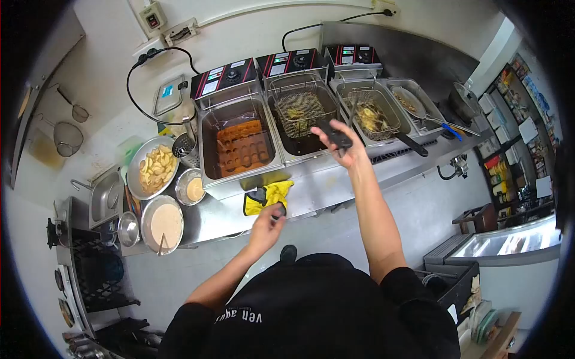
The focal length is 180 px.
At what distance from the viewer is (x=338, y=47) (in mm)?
558

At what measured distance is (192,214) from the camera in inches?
26.68

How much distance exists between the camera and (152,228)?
0.62 meters

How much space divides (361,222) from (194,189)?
2.083ft

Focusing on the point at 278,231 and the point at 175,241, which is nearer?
the point at 278,231

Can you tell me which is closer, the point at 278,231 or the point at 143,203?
the point at 278,231

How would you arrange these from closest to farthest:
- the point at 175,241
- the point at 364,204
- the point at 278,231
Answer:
the point at 364,204, the point at 278,231, the point at 175,241

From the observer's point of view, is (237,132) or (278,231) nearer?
(278,231)

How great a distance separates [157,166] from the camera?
0.70 meters

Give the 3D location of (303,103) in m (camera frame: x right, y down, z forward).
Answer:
(0.063, -0.320, 0.649)

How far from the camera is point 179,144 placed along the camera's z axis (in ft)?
2.14

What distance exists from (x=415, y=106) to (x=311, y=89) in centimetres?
53.9

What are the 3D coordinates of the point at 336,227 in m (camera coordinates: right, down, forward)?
(0.407, 0.329, 1.464)

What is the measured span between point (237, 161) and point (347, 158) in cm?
44.5

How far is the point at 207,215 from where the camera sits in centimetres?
68.4

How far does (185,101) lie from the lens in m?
0.61

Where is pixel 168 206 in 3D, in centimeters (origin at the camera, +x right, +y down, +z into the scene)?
(-48.1, 7.6, 63.2)

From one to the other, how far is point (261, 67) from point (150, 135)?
2.450 feet

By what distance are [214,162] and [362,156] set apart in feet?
1.77

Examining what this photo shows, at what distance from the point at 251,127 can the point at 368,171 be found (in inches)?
21.19

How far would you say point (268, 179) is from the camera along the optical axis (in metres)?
0.67

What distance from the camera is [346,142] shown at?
14.35 inches

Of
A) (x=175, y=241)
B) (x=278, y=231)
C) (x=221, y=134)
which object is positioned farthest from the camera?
(x=221, y=134)
